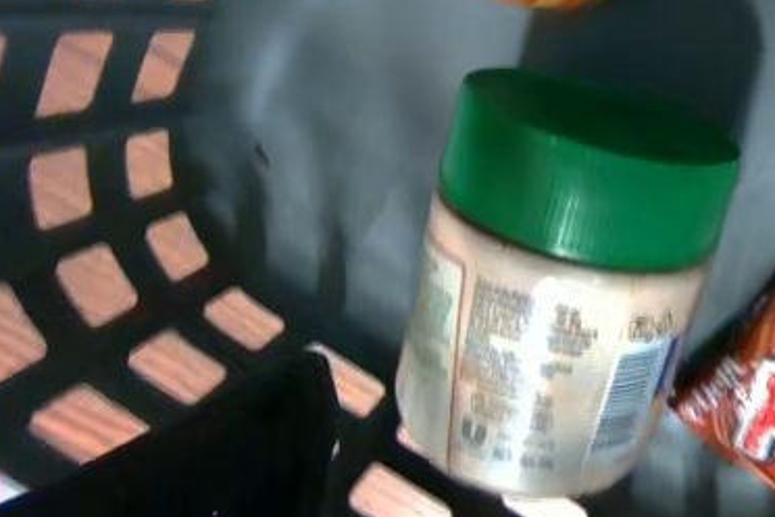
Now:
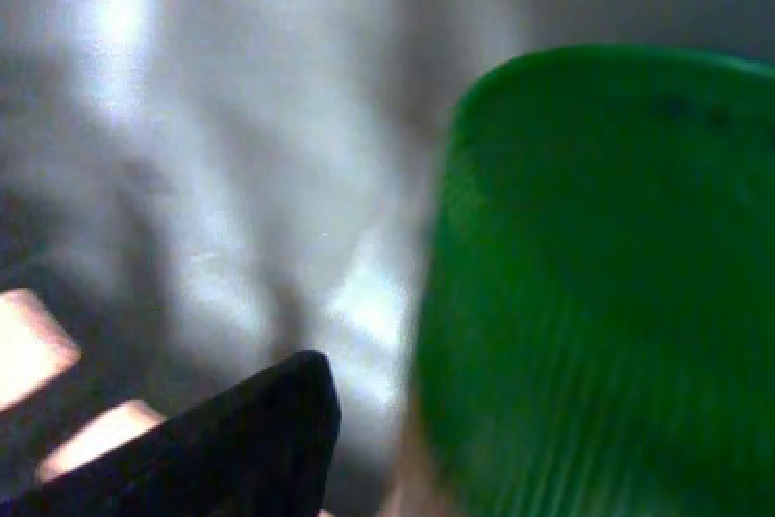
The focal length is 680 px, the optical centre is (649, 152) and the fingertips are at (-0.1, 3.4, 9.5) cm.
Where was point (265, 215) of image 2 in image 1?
[331, 181]
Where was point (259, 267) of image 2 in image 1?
[323, 216]
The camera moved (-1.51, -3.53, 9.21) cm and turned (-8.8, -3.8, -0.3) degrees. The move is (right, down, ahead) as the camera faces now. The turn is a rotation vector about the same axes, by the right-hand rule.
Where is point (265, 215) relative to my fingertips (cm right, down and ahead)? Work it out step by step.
Match in image 1: (331, 181)
Lens distortion: small
Corrected for the turn = (331, 181) rotated by (8.8, 3.8, 0.3) degrees = (383, 75)
Shift in y = 75 − 215 = -140 px
Pixels from centre = 75 − 152 = -77 px
Depth = (focal length × move down − pixels from centre × move ahead) / shift = (680 × (-3.53) − (-77) × 9.21) / (-140) = (-2400.4 − (-709.17)) / (-140) = -1691.23 / (-140) = 12.1 cm
Right of the camera = (x − centre x) × depth / focal length = (265 − 649) × 12.1 / 680 = -6.8 cm
Down from the camera = (y − centre y) × depth / focal length = (215 − 152) × 12.1 / 680 = 1.1 cm
From the fingertips = (right, down, depth) − fingertips = (-6.8, 1.1, 12.1) − (-0.1, 3.4, 9.5) = (-6.7, -2.3, 2.6) cm
Between the fingers? no
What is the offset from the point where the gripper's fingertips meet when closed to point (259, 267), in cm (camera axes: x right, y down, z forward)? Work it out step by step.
Match in image 1: (323, 216)
Lens distortion: small
Corrected for the turn = (323, 216) rotated by (8.8, 3.8, 0.3) degrees = (378, 109)
Shift in y = 109 − 267 = -158 px
Pixels from centre = 109 − 152 = -43 px
Depth = (focal length × move down − pixels from centre × move ahead) / shift = (680 × (-3.53) − (-43) × 9.21) / (-158) = (-2400.4 − (-396.03)) / (-158) = -2004.37 / (-158) = 12.7 cm
Right of the camera = (x − centre x) × depth / focal length = (259 − 649) × 12.7 / 680 = -7.3 cm
Down from the camera = (y − centre y) × depth / focal length = (267 − 152) × 12.7 / 680 = 2.1 cm
From the fingertips = (right, down, depth) − fingertips = (-7.3, 2.1, 12.7) − (-0.1, 3.4, 9.5) = (-7.2, -1.3, 3.2) cm
Between the fingers? no
